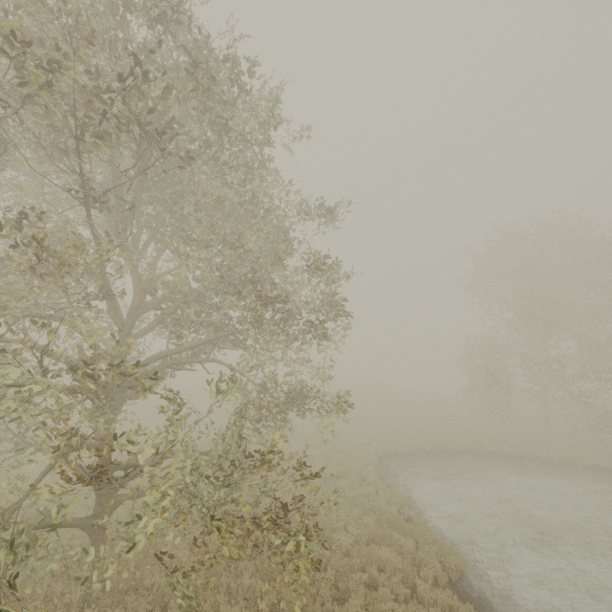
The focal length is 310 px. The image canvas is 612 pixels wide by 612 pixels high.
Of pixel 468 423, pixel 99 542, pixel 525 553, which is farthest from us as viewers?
pixel 468 423

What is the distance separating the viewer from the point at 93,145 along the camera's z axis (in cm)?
474

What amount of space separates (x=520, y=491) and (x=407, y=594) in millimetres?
10531

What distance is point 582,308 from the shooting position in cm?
2153

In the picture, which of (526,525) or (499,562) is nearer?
(499,562)

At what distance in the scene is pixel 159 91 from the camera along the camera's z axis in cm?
435

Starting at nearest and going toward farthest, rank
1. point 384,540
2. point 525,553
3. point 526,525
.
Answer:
point 384,540
point 525,553
point 526,525

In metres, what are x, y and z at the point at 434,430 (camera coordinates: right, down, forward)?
(9.50, 9.22, 22.61)

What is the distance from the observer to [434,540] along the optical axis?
10.2m

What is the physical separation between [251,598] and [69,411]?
254 inches

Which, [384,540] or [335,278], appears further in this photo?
[384,540]

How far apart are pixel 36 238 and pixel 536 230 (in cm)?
3113

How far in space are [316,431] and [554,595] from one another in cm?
1377

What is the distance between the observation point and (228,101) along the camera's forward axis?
570 cm

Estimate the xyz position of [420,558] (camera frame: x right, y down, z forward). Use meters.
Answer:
(3.35, 7.41, 8.97)

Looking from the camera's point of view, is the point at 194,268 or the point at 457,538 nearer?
the point at 194,268

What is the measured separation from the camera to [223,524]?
9852mm

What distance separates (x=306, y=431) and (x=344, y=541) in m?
10.7

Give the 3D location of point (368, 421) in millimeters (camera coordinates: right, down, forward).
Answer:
(4999, 9196, 24422)

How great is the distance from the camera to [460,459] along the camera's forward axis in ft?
60.1

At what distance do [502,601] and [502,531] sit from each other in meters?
4.00

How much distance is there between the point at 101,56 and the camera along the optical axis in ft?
15.4

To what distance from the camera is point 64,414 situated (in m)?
5.24
